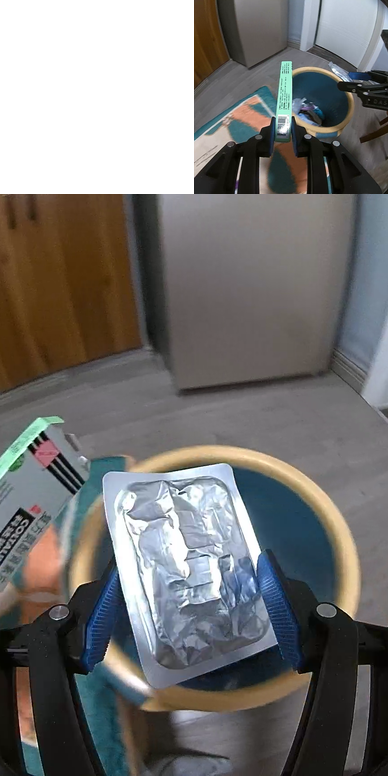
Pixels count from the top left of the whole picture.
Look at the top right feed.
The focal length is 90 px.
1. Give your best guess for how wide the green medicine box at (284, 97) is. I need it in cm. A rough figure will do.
2
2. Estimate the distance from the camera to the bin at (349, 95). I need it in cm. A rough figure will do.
27
